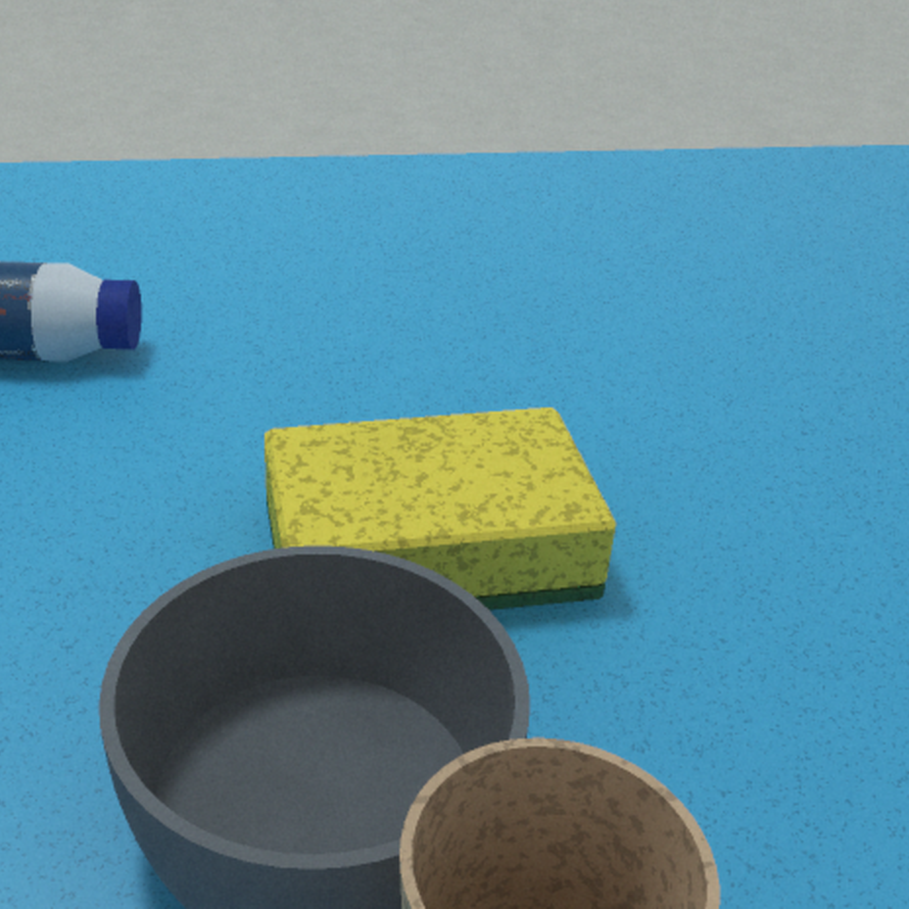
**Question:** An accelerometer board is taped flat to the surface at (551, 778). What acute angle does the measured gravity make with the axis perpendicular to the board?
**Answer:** Approximately 87 deg.

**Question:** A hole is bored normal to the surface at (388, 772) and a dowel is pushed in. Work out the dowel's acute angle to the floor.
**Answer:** Approximately 90 deg.

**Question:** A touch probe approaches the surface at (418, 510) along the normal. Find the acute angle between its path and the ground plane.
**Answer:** Approximately 90 deg.

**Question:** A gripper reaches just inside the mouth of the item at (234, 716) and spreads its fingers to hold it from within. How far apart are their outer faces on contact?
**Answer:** Approximately 4 inches.

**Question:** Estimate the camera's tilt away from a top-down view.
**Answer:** Approximately 54 deg.

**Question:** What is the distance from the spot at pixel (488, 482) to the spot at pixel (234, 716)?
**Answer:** Approximately 5 inches.

